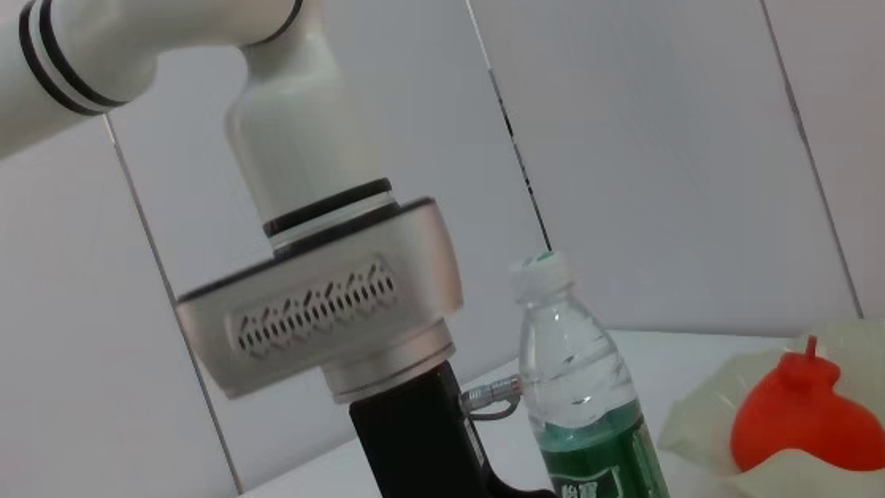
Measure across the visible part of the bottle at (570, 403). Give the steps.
Actual size ≈ 5.8 cm
Endpoints: (529, 417), (631, 383)
Size in pixels = √((631 − 529)² + (417 − 383)²) = 108 px
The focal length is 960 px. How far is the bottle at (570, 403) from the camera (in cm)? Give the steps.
Distance from the camera = focal length × actual size / size in pixels = 960 × 5.8 / 108 = 51.6 cm
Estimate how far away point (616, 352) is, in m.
0.521
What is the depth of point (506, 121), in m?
1.084
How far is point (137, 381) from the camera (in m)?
0.890
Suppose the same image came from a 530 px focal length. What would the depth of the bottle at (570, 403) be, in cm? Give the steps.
Distance from the camera = focal length × actual size / size in pixels = 530 × 5.8 / 108 = 28.5 cm
